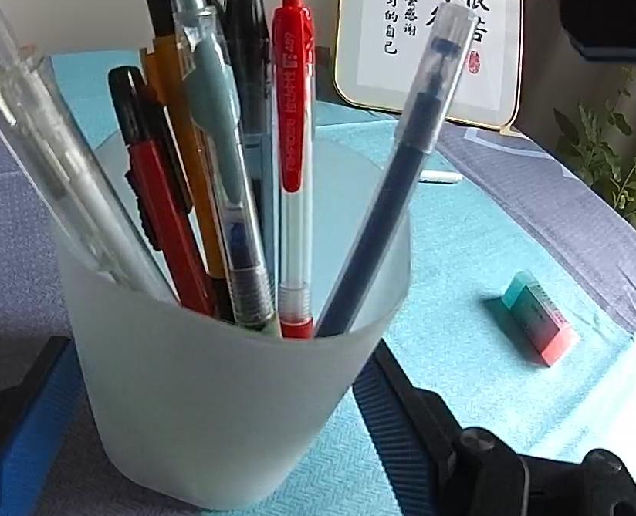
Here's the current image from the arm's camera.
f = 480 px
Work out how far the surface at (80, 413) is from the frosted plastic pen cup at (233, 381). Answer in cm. Best guess: 9.1 centimetres.
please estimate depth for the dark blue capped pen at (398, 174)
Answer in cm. 9.5 centimetres from the camera.
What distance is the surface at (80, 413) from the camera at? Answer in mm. 139 millimetres or so.
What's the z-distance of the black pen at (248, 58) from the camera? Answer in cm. Its depth is about 9.8 centimetres.
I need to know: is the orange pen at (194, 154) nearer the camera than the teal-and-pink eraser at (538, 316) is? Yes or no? yes
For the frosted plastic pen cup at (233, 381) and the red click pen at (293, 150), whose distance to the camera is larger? That would be the red click pen.
